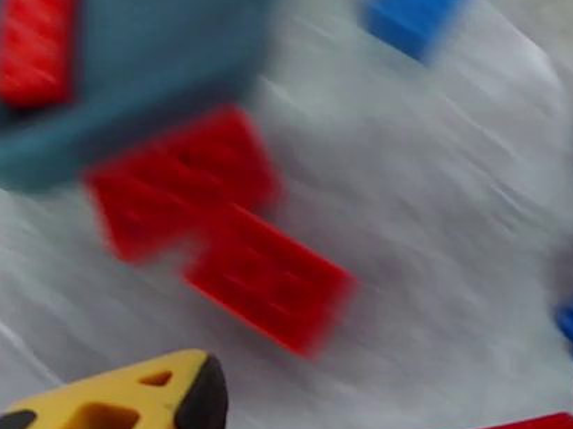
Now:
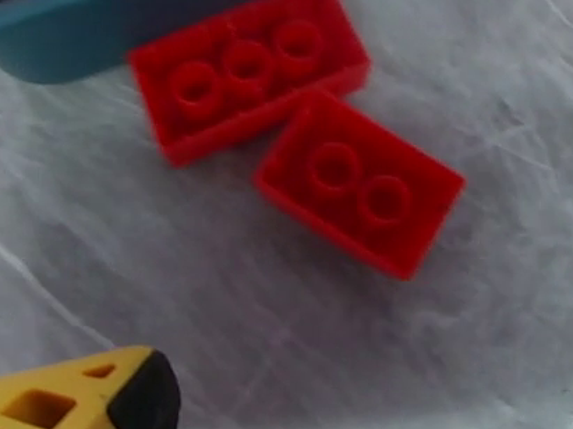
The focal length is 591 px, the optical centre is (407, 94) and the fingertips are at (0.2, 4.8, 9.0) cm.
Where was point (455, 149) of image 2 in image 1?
[358, 247]
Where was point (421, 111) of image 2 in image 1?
[329, 214]
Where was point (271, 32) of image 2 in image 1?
[195, 155]
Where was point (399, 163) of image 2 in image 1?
[298, 266]
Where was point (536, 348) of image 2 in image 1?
[433, 414]
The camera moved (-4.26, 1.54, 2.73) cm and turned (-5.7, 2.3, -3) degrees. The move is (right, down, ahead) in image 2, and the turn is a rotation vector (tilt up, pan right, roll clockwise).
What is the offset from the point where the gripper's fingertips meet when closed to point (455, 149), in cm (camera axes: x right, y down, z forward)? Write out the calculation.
Match in image 1: (358, 247)
Lens distortion: small
Corrected for the turn = (358, 247) rotated by (5.7, -2.3, 3) degrees = (329, 183)
Shift in x = 329 − 455 = -126 px
Pixels from centre = 329 − 407 = -78 px
Depth = (focal length × move right − pixels from centre × move ahead) / shift = (591 × (-4.26) − (-78) × 2.73) / (-126) = (-2517.66 − (-212.94)) / (-126) = -2304.72 / (-126) = 18.3 cm
Right of the camera = (x − centre x) × depth / focal length = (455 − 407) × 18.3 / 591 = 1.5 cm
Down from the camera = (y − centre y) × depth / focal length = (149 − 94) × 18.3 / 591 = 1.7 cm
Offset = (right, down, depth) − fingertips = (1.5, 1.7, 18.3) − (0.2, 4.8, 9.0) = (1.3, -3.1, 9.3) cm
If I closed now, would that point be between the fingertips? no
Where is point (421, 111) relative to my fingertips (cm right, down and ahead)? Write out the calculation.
Match in image 1: (329, 214)
Lens distortion: small
Corrected for the turn = (329, 214) rotated by (5.7, -2.3, 3) degrees = (301, 150)
Shift in x = 301 − 421 = -120 px
Pixels from centre = 301 − 407 = -106 px
Depth = (focal length × move right − pixels from centre × move ahead) / shift = (591 × (-4.26) − (-106) × 2.73) / (-120) = (-2517.66 − (-289.38)) / (-120) = -2228.28 / (-120) = 18.6 cm
Right of the camera = (x − centre x) × depth / focal length = (421 − 407) × 18.6 / 591 = 0.4 cm
Down from the camera = (y − centre y) × depth / focal length = (111 − 94) × 18.6 / 591 = 0.5 cm
Offset = (right, down, depth) − fingertips = (0.4, 0.5, 18.6) − (0.2, 4.8, 9.0) = (0.2, -4.3, 9.6) cm
If I closed now, would that point be between the fingertips? no
